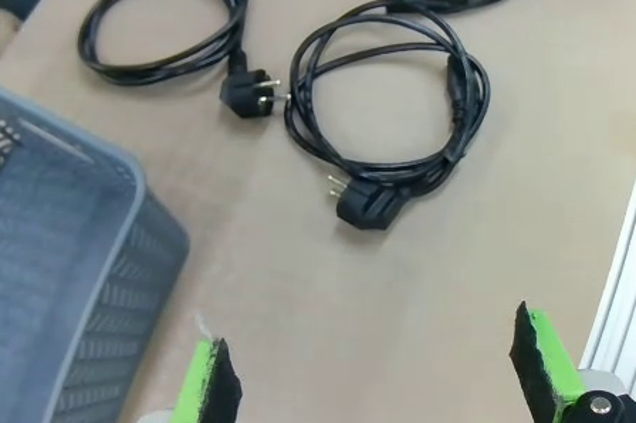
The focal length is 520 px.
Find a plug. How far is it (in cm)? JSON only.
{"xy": [368, 205], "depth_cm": 35.8}
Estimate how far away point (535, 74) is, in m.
0.429
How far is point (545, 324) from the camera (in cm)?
13.4
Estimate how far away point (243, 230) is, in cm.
37.5
